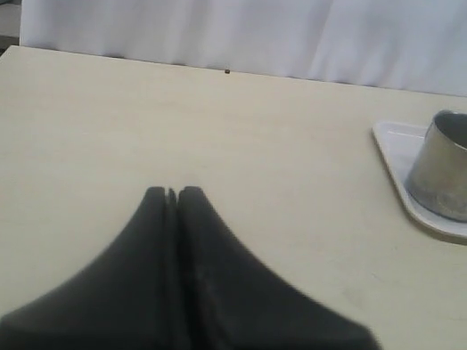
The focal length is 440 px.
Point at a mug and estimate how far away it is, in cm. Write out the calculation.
Pixel: (436, 182)
Edges: (436, 114), (436, 212)
Size in the image = 212 − 114 = 98 px
Real size ≈ 9.8 cm
Depth = focal length × real size / size in the image = 440 × 9.8 / 98 = 44.0 cm
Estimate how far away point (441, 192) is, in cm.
42.8
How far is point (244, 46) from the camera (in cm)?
63.9
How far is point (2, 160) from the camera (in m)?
0.431
